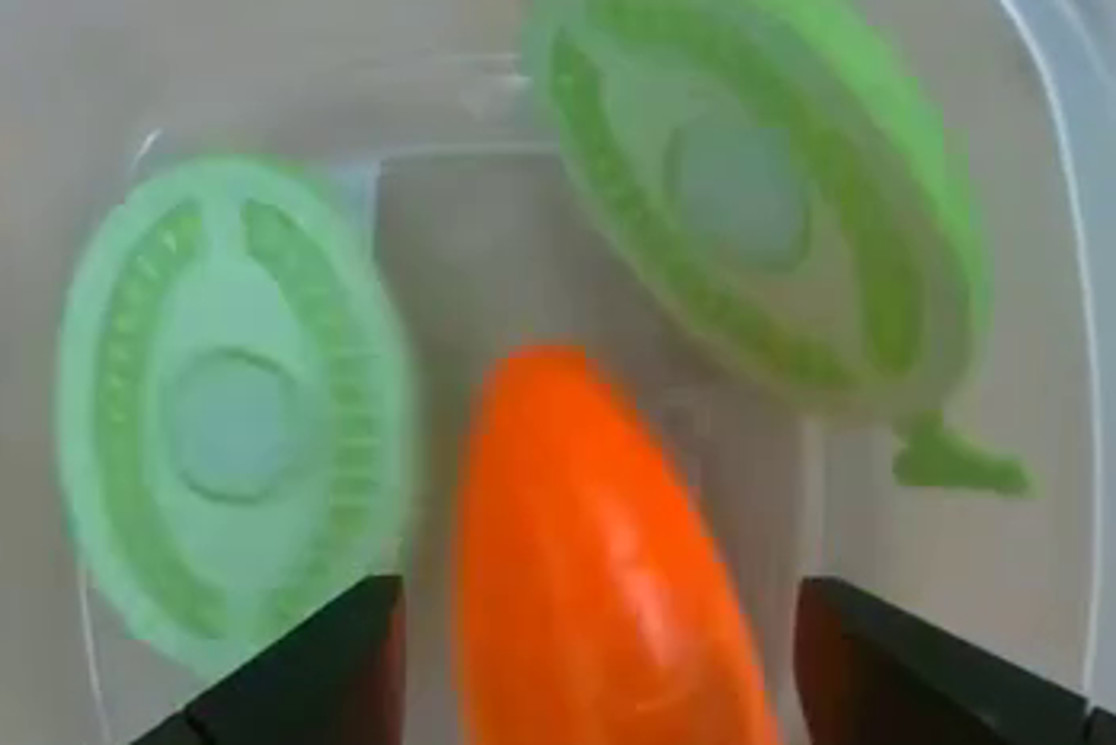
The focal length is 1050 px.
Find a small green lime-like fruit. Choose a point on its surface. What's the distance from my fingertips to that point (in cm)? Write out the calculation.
Where the fingertips would meet: at (632, 622), depth: about 10.9 cm
Small green lime-like fruit: at (231, 346), depth: about 14.3 cm
Forward = object depth - fingertip depth = 14.3 - 10.9 = 3.4 cm
Right of the fingertips: about -5.1 cm
Down from the fingertips: about -3.2 cm
Straight-line distance = sqrt(forward^2 + right^2 + down^2) = sqrt(3.4^2 + (-5.1)^2 + (-3.2)^2) = 6.9 cm
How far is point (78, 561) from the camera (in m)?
0.18
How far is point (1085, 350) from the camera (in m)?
0.15
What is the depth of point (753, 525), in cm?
16.0
